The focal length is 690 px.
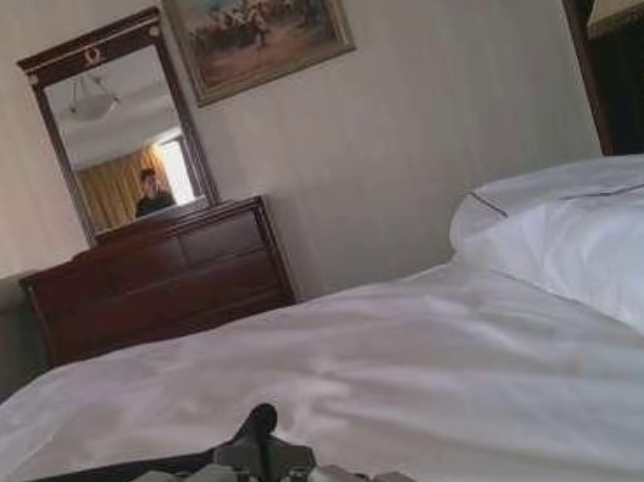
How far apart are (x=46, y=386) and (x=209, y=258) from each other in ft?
5.362

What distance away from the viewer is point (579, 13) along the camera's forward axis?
3.285 metres

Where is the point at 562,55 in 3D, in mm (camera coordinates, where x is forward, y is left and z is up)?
(3435, -1098, 854)

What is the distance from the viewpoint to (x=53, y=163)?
3413 millimetres

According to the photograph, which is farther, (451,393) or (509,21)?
(509,21)

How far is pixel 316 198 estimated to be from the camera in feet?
11.357

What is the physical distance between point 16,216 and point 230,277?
4.245 ft

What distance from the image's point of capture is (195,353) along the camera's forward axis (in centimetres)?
124.0

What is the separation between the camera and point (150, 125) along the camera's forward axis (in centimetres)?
336.6

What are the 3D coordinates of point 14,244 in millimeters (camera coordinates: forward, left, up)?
(3435, 1604, -12)

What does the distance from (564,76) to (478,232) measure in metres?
2.498

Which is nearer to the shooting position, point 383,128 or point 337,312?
point 337,312

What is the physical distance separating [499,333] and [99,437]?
1.775 ft

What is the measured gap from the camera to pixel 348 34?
339.9 cm

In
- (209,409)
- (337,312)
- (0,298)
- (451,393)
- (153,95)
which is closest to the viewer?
(451,393)

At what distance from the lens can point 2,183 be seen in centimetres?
341.0

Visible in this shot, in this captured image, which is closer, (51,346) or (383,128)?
(51,346)

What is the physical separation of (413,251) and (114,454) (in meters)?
2.773

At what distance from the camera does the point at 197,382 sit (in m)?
1.012

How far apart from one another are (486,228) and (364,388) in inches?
18.12

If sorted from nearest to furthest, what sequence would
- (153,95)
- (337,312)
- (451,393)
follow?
(451,393), (337,312), (153,95)

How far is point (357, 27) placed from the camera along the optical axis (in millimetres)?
3405

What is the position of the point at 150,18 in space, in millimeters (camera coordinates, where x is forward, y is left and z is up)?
(3305, 826, 1068)
